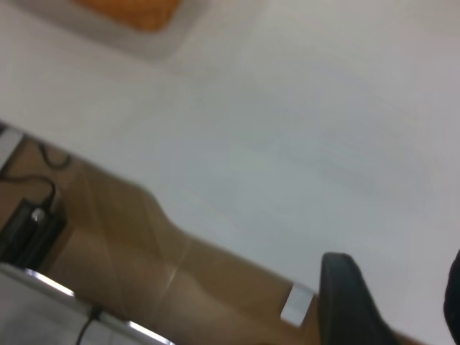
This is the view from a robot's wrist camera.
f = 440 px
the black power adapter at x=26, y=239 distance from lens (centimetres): 133.5
